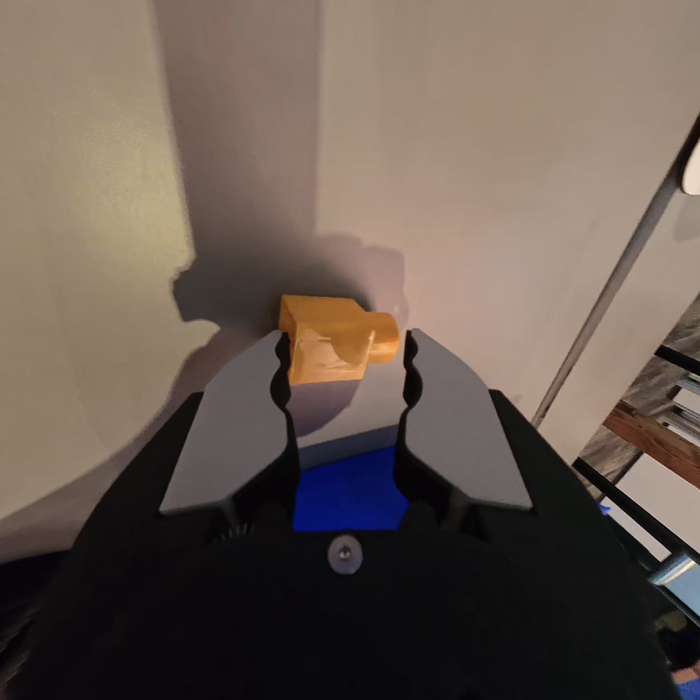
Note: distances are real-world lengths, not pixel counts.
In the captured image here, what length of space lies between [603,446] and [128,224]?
167.63 inches

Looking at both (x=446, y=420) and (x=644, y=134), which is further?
(x=644, y=134)

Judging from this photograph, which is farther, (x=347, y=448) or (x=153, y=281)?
(x=347, y=448)

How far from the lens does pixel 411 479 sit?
0.237 ft

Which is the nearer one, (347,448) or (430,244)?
(430,244)

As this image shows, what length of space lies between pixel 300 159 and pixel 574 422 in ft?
1.448

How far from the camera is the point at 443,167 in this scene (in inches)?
5.41

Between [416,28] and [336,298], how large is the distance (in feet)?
0.337

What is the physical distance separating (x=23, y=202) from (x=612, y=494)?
97.4 cm

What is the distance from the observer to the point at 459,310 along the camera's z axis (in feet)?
0.630

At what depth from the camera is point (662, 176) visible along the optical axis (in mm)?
195

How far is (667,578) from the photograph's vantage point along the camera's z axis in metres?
0.583

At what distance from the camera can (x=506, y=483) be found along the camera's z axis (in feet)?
0.216

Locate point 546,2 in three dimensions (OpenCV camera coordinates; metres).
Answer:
(0.078, -0.138, 0.117)

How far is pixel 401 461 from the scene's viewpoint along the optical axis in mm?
75

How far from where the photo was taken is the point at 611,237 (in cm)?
21.0

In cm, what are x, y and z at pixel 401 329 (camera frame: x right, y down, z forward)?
(3.2, -1.3, 18.2)

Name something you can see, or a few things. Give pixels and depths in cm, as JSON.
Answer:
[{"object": "table", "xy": [492, 189], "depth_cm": 15.3}, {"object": "blurred one-stud block", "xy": [333, 342], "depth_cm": 12.4}, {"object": "shelving", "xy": [651, 435], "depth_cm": 213.0}]
